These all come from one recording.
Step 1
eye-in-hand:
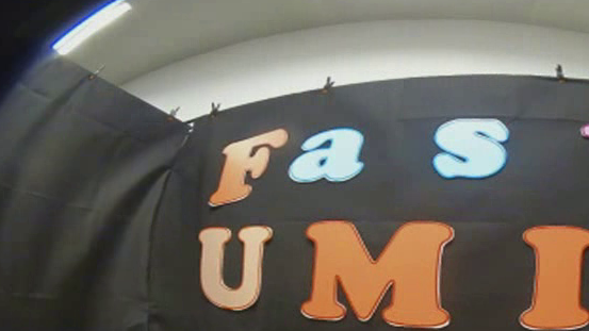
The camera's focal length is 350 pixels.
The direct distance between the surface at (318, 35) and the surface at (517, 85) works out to 122.1 cm.
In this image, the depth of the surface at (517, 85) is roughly 74.6 cm.
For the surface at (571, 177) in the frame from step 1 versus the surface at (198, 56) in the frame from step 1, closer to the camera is the surface at (571, 177) in the frame from step 1.
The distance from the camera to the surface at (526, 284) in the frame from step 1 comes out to 51.7 cm.
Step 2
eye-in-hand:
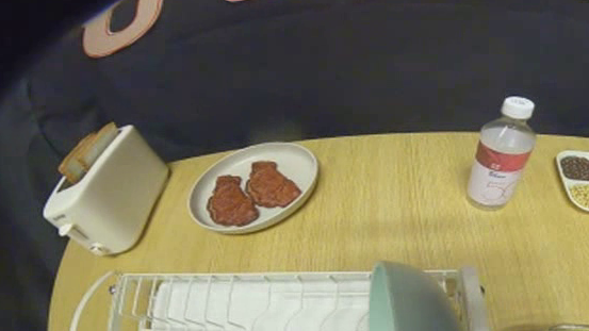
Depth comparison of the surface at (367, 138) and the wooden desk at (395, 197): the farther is the surface at (367, 138).
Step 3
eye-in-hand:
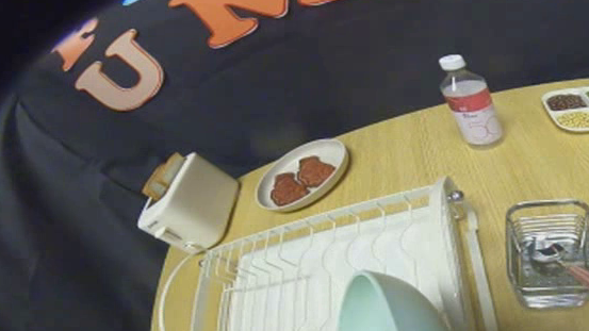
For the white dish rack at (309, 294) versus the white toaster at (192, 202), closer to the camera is the white dish rack.
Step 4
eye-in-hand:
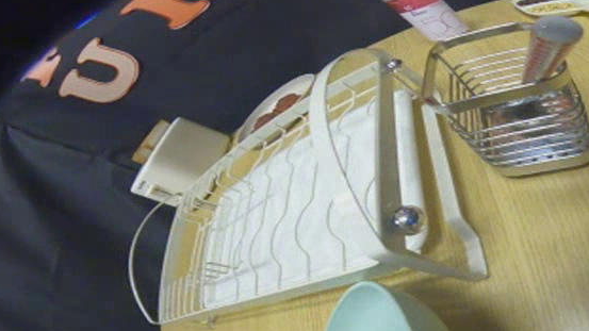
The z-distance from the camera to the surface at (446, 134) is 28.2 cm.
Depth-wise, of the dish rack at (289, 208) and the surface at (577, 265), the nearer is the surface at (577, 265).
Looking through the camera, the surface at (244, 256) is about 46.3 cm away.
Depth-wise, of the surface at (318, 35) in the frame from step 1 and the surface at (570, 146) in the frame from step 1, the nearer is the surface at (570, 146) in the frame from step 1.
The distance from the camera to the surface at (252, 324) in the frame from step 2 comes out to 35.6 cm.
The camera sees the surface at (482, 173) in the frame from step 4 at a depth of 23.5 cm.
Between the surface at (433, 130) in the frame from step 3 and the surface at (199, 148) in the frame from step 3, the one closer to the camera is the surface at (433, 130) in the frame from step 3.
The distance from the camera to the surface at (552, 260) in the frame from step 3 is 25.4 cm.
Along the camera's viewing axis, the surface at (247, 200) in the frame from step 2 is 49.1 cm out.
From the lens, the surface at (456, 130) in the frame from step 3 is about 52.3 cm away.
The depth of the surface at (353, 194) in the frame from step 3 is 54.9 cm.
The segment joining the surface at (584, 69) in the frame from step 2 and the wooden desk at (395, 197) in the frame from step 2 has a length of 38.5 cm.
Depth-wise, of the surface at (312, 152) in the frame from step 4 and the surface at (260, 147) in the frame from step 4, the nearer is the surface at (312, 152) in the frame from step 4.
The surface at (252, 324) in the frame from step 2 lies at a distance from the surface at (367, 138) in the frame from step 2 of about 35.1 cm.
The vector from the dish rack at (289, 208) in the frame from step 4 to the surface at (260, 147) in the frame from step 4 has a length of 21.3 cm.
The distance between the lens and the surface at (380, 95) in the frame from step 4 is 25.6 cm.
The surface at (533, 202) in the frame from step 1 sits 58.9 cm from the camera.
